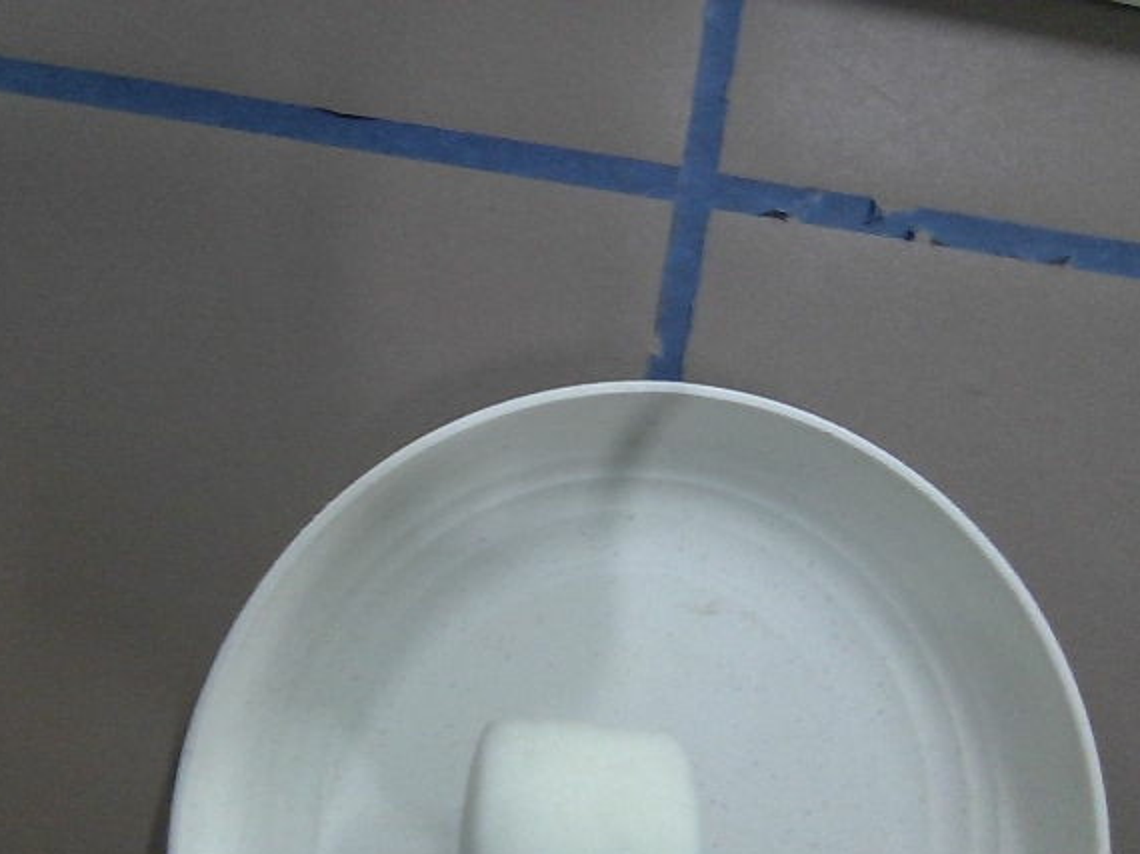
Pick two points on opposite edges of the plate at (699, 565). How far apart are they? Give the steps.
Actual size ≈ 19.0 cm
Edge pixels: (213, 671), (1069, 671)
Size in pixels = 1069 - 213 = 856 px
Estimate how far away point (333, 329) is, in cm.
24.2
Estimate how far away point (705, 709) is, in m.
0.226
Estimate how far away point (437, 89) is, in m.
0.251
